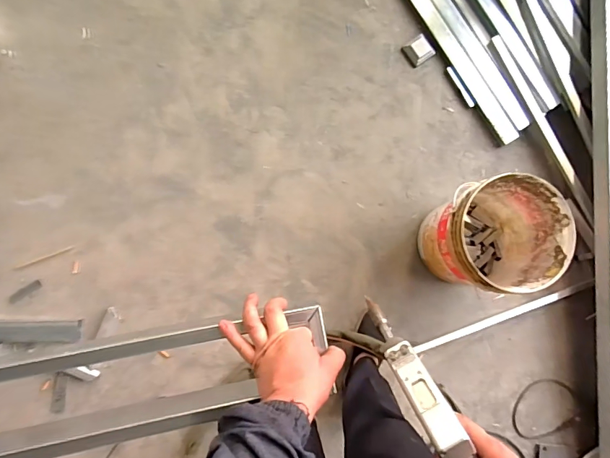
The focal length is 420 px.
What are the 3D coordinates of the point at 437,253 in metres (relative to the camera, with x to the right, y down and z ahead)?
(0.384, 0.071, 1.193)

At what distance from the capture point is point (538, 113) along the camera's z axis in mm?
1366

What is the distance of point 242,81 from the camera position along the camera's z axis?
1.357 m

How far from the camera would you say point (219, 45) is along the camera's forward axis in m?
1.363

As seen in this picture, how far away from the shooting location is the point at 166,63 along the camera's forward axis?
136.7 cm

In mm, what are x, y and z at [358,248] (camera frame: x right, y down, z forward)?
(172, 64, 1321)

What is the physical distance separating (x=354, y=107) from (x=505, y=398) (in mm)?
1053

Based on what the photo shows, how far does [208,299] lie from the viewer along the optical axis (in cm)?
124.2

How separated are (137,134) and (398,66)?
866 mm

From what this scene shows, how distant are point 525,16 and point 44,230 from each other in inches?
65.77

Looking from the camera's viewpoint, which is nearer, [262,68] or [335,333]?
[335,333]

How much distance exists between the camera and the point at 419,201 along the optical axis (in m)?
1.344

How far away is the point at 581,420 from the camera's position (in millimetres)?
1274

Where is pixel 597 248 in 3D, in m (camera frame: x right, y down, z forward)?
(0.939, 0.062, 1.294)

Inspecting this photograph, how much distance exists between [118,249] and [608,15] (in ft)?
5.551

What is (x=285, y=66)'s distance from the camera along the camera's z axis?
139.8cm

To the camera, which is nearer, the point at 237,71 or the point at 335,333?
the point at 335,333

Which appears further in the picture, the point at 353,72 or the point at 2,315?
the point at 353,72

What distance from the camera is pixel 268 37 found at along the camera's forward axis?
4.515 ft

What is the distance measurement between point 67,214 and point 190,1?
75.9 centimetres

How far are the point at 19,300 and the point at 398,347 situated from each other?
46.31 inches
